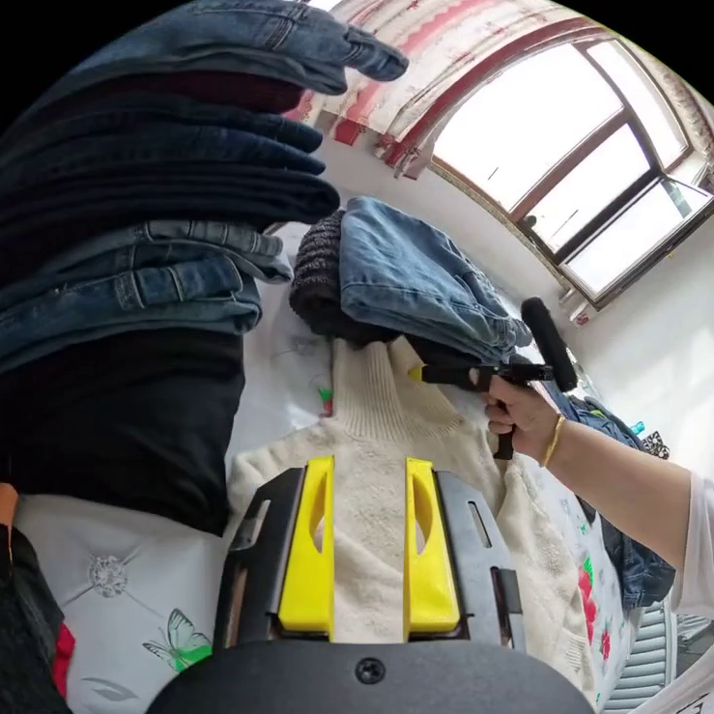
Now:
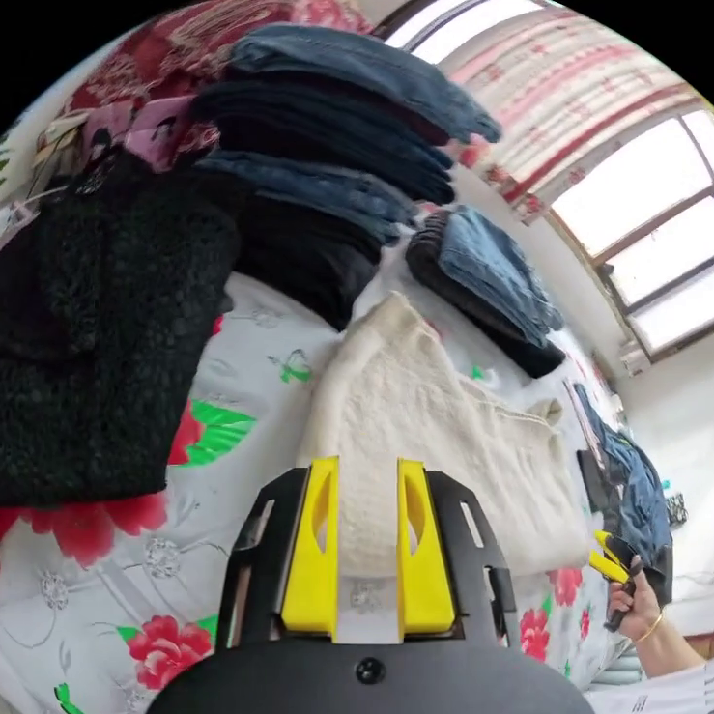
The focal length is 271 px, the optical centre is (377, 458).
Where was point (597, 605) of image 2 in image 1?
[613, 614]
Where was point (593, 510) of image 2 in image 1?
[591, 520]
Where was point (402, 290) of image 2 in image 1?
[299, 368]
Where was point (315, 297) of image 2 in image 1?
[156, 504]
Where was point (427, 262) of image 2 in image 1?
[325, 306]
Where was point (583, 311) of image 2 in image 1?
[513, 273]
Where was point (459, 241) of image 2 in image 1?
[364, 262]
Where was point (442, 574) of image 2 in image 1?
moved
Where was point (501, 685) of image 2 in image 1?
on the gripper
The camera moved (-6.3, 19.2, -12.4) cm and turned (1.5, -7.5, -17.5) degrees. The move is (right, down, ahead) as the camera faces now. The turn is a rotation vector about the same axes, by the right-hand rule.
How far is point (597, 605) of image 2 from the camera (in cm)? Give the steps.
In image 1: (613, 614)
Lens distortion: too large to triangulate
Estimated depth ≈ 50.0 cm
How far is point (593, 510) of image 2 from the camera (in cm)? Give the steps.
In image 1: (591, 520)
Lens distortion: too large to triangulate
Estimated depth ≈ 61.2 cm
